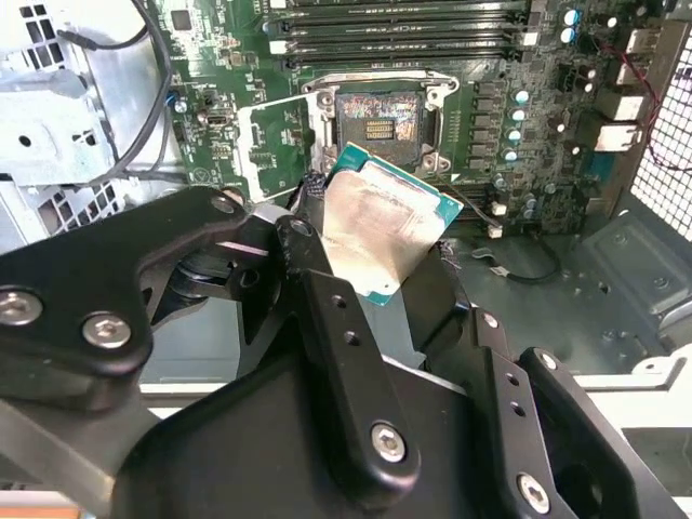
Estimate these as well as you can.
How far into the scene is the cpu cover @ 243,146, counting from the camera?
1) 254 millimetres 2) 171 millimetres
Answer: 1) 254 millimetres
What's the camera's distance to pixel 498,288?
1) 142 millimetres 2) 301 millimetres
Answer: 2) 301 millimetres
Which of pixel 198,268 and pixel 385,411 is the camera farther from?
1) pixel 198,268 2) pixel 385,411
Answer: 1) pixel 198,268
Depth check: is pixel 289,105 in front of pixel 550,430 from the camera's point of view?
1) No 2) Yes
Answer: 1) No
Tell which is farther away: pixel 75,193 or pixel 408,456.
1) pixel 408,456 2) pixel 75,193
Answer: 2) pixel 75,193
